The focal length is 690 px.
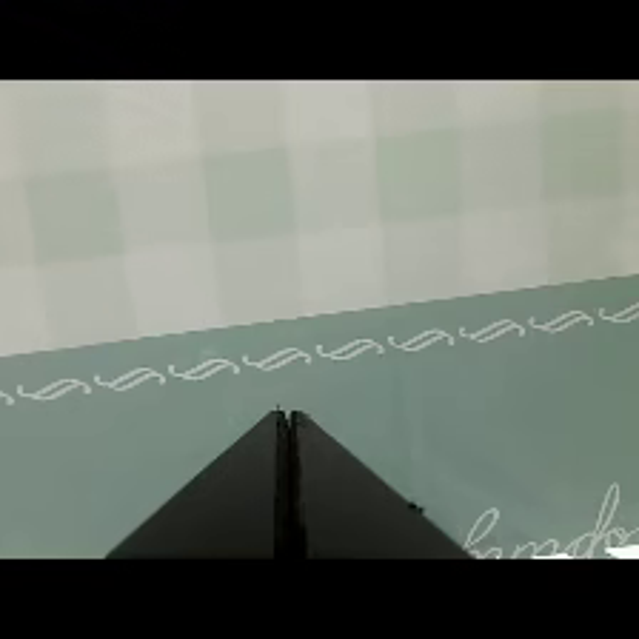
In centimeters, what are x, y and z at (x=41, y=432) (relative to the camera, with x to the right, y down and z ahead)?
(-12.0, 4.7, 32.0)

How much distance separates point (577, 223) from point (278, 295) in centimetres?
14.6

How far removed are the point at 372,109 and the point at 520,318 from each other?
122 millimetres

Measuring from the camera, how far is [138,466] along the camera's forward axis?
1.070ft

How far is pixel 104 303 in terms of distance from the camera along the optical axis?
12.32 inches

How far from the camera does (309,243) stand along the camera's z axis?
0.316m

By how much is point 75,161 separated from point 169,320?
8.2cm

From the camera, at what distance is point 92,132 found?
0.985 ft

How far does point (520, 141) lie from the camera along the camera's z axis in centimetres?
31.7

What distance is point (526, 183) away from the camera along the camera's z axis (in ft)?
1.051

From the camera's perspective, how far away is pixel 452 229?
32.1 centimetres

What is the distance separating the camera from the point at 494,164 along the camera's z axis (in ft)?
1.042

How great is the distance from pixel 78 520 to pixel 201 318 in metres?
0.115

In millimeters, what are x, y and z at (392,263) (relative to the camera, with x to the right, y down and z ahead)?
(44, -31, 321)

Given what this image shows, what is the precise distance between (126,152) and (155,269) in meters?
0.053

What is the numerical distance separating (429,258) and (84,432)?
182 millimetres

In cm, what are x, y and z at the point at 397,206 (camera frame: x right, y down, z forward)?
(4.6, -5.7, 31.7)

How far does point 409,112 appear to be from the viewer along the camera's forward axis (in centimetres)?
31.0
